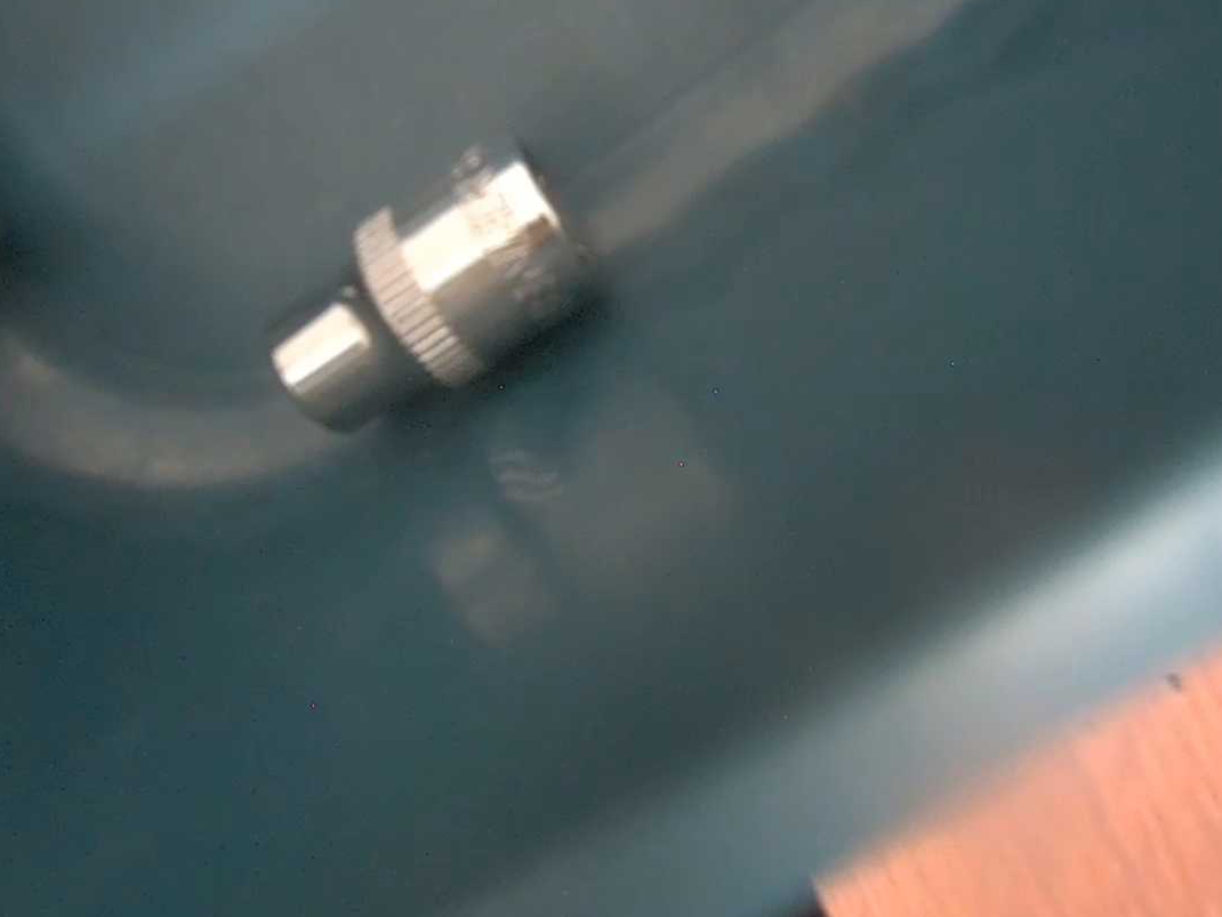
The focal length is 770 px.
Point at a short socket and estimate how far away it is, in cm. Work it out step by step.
Location: (476, 264)
Edges: (286, 387), (555, 208)
Span in pixels = sqrt((555 - 286)^2 + (387 - 208)^2) = 323 px
Real span ≈ 2.9 cm
Depth = focal length * real span / span in pixels = 770 * 2.9 / 323 = 6.9 cm
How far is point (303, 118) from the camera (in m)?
0.08
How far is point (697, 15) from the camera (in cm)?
7.5
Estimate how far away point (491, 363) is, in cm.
7.1
